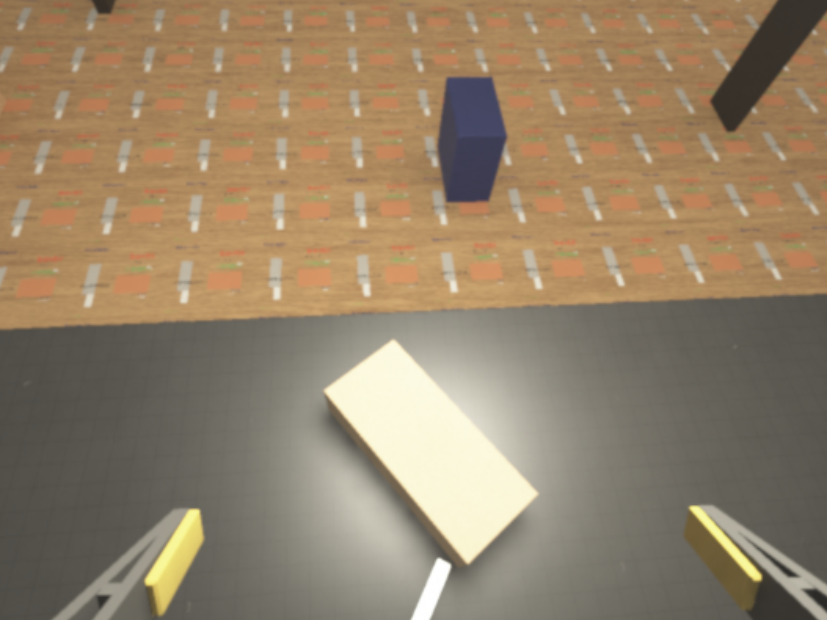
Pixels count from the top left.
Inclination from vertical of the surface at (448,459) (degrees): 90°
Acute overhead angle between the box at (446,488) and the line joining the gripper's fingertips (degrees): 50°
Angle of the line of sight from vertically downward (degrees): 31°
